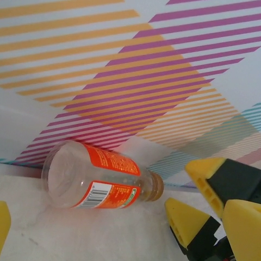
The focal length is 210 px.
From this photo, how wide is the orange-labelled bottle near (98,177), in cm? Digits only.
5.5
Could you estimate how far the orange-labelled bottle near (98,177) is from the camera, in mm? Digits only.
178
